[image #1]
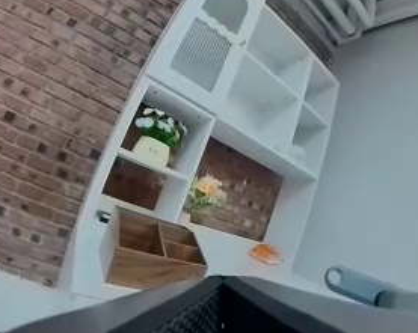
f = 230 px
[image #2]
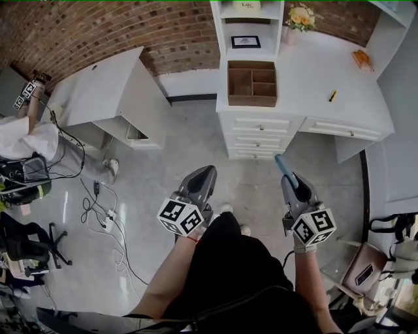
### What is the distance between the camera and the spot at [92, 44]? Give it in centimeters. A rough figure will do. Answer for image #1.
88 cm

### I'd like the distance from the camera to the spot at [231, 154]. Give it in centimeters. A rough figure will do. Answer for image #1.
127 cm

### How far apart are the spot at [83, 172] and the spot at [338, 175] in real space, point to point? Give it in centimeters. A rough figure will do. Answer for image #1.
146 cm

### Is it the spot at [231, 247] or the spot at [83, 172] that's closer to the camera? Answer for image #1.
The spot at [83, 172]

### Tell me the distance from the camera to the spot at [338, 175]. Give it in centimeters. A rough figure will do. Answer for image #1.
136 cm

